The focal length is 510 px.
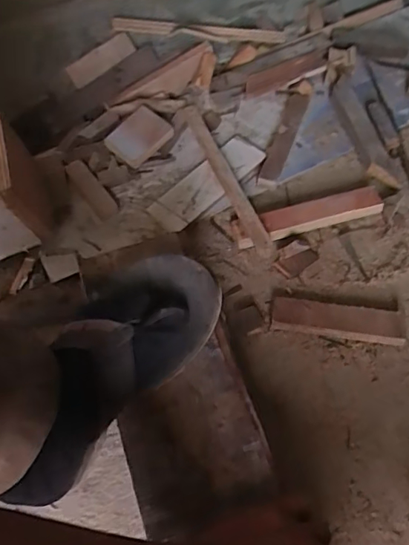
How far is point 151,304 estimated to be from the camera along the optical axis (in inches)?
16.33

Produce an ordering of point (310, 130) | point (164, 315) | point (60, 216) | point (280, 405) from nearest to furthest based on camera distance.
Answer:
1. point (164, 315)
2. point (280, 405)
3. point (60, 216)
4. point (310, 130)

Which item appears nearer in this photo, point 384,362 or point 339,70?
point 384,362

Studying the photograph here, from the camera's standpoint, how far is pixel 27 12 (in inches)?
27.45

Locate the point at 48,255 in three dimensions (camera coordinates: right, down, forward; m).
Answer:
(-0.193, -0.020, 0.633)

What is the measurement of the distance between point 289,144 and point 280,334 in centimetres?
28.8

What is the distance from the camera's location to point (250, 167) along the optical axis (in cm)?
69.1

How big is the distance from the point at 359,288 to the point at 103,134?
407 millimetres

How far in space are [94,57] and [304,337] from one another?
0.489m

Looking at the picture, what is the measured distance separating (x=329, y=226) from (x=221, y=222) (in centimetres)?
14.0

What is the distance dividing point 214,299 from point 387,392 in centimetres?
24.8

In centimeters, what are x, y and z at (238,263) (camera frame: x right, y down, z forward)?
(4.3, -1.0, 63.0)

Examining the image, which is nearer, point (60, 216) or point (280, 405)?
point (280, 405)

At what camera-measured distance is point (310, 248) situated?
0.633 meters

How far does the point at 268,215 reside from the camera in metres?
0.639

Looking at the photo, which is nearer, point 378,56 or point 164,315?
point 164,315

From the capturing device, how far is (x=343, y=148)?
713 millimetres

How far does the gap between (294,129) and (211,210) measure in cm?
18.1

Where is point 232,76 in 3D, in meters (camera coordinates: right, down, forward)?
(0.043, -0.297, 0.774)

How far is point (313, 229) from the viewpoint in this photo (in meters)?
0.644

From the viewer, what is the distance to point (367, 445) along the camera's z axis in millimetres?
508

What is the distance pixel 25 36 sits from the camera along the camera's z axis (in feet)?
2.395

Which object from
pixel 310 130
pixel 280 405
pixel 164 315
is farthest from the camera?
pixel 310 130
